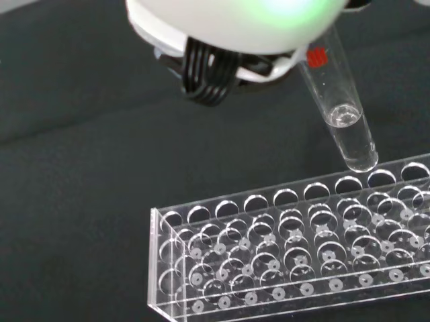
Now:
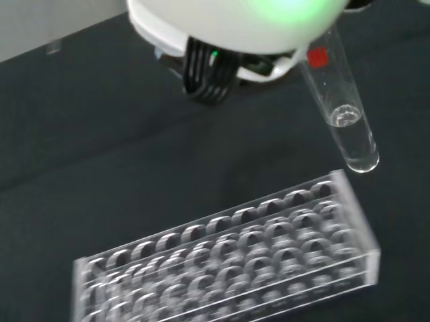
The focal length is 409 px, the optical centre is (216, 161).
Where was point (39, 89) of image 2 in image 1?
[103, 28]
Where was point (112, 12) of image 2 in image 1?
out of view
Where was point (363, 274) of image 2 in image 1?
out of view
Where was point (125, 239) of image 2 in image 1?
[190, 195]
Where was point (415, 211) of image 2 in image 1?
out of view
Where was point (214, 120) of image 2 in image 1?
[296, 77]
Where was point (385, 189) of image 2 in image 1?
out of view
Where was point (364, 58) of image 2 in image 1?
out of view
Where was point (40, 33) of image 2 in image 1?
out of view
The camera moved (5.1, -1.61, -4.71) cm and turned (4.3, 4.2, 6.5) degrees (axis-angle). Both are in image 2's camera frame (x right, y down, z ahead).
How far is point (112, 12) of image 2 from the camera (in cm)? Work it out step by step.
Match in image 1: out of view, so can't triangulate
Depth by eye ≈ 77.7 cm
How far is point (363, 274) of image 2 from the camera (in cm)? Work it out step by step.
Match in image 1: out of view, so can't triangulate
Depth by eye ≈ 36.5 cm
